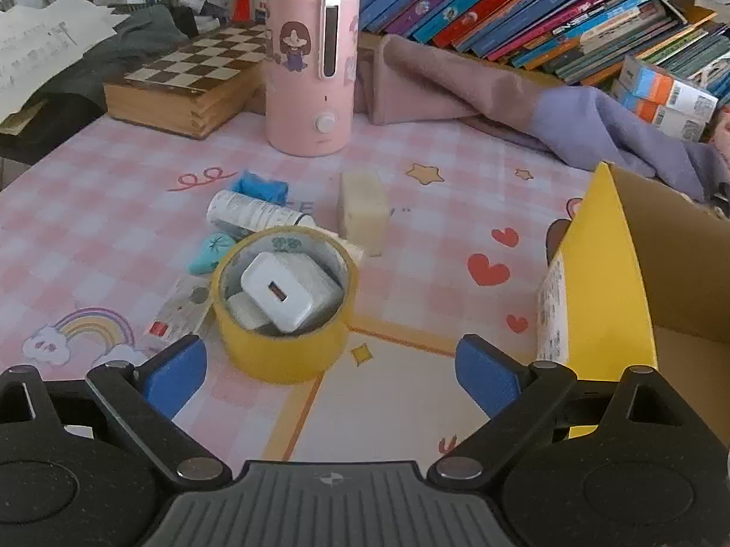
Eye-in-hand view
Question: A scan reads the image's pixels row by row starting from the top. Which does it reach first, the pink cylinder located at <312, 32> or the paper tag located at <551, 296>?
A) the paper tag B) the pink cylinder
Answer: B

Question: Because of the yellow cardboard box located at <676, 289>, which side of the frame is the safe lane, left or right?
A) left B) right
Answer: A

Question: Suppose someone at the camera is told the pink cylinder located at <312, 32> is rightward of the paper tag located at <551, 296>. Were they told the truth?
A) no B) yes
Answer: A

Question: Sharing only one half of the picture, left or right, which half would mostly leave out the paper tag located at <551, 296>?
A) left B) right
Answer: A

